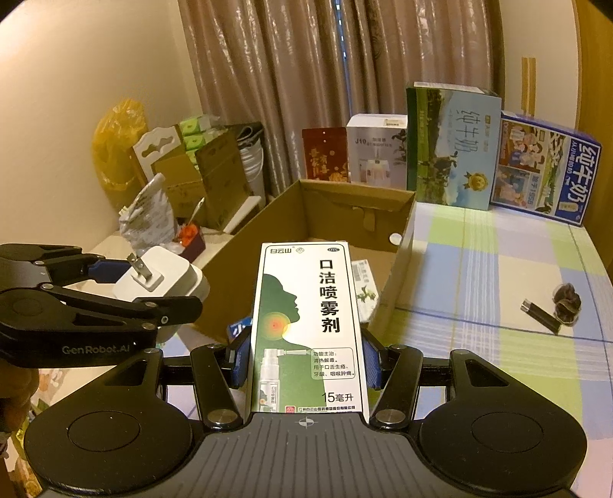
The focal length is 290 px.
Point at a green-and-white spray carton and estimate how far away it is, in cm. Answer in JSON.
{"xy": [308, 330], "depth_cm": 12.7}
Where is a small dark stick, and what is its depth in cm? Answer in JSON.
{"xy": [540, 316], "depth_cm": 33.0}
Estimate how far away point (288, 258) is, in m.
0.157
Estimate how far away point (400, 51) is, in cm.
107.9
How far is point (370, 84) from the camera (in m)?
1.230
